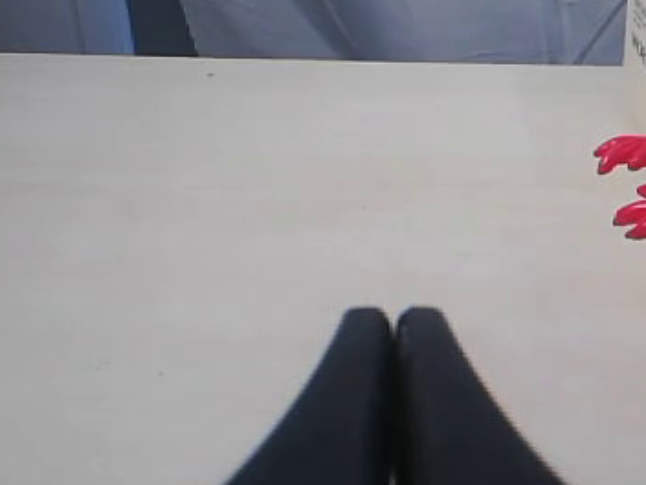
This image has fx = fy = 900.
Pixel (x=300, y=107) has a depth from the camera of 62.7 cm.
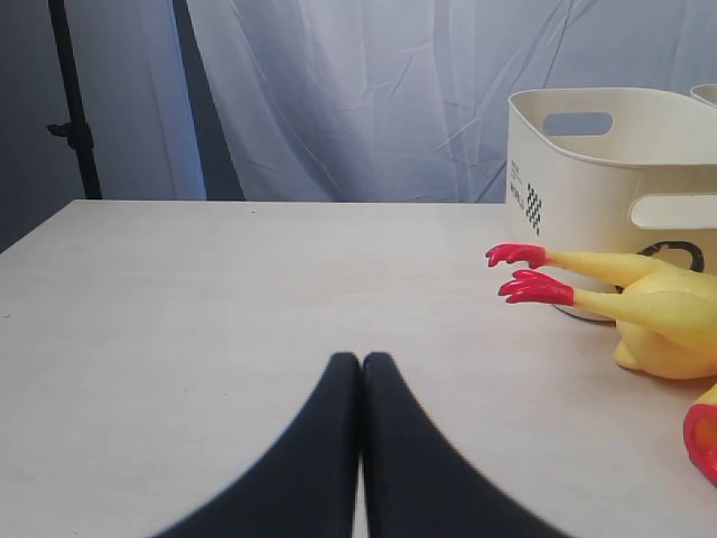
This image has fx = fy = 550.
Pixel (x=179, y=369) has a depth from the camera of 42.4 cm.
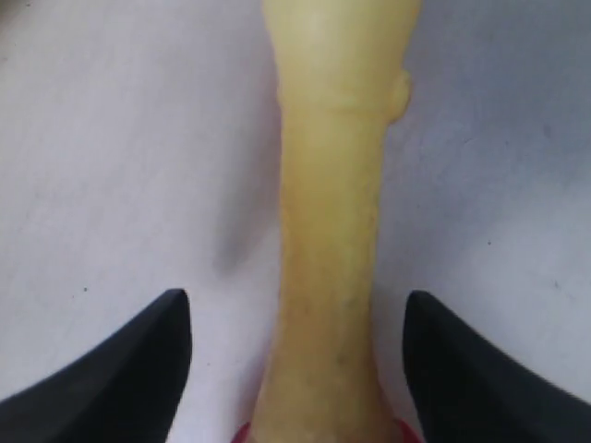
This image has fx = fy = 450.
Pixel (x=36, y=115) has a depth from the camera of 14.1 cm.
